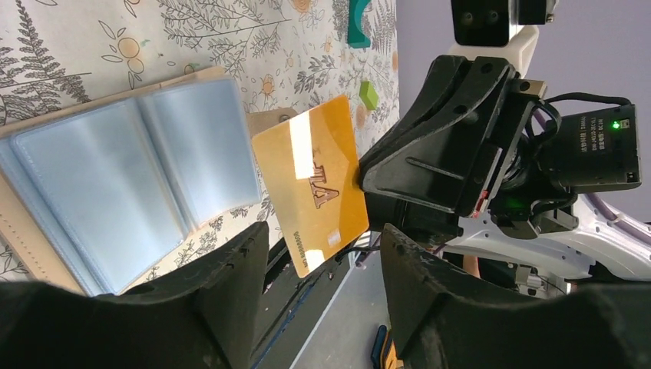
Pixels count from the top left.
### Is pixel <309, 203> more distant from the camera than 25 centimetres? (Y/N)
N.

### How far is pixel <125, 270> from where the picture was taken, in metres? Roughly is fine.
0.19 metres.

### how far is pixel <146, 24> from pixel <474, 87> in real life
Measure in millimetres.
203 millimetres.

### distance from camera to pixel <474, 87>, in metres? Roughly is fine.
0.20 metres.

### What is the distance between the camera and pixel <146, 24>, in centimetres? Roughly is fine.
20 centimetres.

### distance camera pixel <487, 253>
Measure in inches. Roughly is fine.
19 inches.

